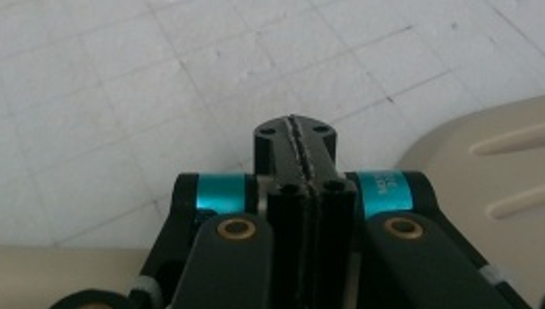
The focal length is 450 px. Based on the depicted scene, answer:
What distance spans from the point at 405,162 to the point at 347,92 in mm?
30

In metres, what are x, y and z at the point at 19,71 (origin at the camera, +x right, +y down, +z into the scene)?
(-0.070, -0.023, 0.119)

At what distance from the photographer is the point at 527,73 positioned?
137 millimetres

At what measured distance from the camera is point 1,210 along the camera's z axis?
0.329ft

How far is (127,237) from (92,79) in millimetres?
47

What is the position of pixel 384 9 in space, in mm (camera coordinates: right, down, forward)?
(36, -47, 145)

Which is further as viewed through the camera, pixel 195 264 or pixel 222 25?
pixel 222 25

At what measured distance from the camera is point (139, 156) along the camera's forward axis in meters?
0.111

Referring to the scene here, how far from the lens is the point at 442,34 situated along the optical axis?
0.142 m

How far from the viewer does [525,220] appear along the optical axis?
0.097 metres

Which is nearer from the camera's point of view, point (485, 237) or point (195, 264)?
point (195, 264)

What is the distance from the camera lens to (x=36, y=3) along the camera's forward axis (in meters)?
0.132

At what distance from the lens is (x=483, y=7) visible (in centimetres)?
15.0

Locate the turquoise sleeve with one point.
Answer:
[382,191]

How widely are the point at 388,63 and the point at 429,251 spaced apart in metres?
0.082

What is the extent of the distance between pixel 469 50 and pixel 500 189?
0.184ft

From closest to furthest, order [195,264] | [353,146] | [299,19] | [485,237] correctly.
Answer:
[195,264]
[485,237]
[353,146]
[299,19]

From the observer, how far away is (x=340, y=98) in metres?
0.126
